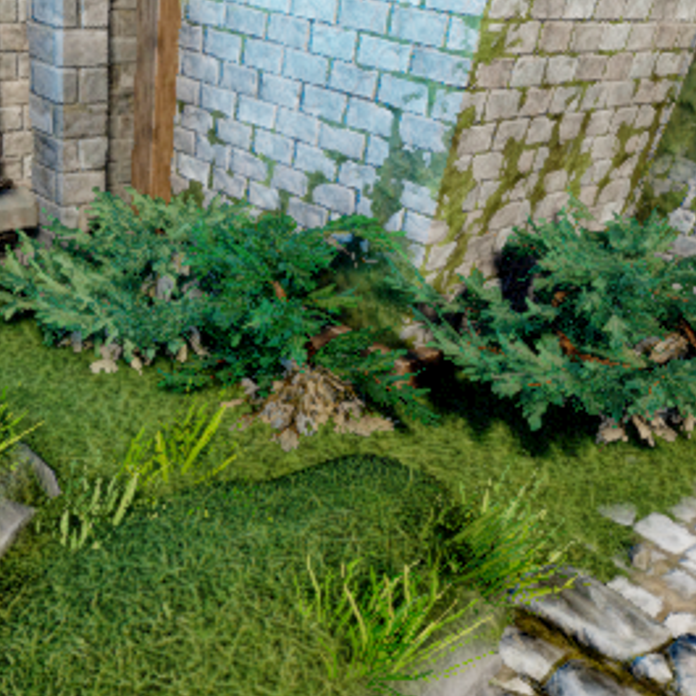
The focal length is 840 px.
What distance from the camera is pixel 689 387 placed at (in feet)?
17.6

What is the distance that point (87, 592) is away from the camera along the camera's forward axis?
3.85 metres

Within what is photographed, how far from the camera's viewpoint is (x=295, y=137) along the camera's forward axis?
6657 mm

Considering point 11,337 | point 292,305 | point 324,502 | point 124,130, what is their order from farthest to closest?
point 124,130
point 11,337
point 292,305
point 324,502

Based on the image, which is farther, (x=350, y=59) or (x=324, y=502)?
(x=350, y=59)

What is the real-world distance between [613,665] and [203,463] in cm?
273

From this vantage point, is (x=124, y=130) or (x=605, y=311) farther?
(x=124, y=130)

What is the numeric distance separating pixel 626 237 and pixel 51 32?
14.2ft

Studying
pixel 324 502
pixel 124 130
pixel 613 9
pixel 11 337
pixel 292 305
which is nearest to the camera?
pixel 324 502

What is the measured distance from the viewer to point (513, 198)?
669cm

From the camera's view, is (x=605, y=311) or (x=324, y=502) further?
(x=605, y=311)

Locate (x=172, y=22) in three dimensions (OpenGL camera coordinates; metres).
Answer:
(-1.45, 2.47, -7.16)

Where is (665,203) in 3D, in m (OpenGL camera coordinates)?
(2.63, 1.11, -8.13)

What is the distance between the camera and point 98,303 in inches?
233

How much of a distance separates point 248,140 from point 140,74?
3.81ft

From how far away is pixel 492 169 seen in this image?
20.7 ft

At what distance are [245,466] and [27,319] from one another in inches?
86.7

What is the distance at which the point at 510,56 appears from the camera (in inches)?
233

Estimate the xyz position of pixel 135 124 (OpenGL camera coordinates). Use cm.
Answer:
(-186, 182, -749)

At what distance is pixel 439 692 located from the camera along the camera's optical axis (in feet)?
13.9

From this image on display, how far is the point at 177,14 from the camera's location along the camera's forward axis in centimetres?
717

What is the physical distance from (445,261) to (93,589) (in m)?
3.55

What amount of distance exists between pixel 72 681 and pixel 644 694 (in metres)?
3.18
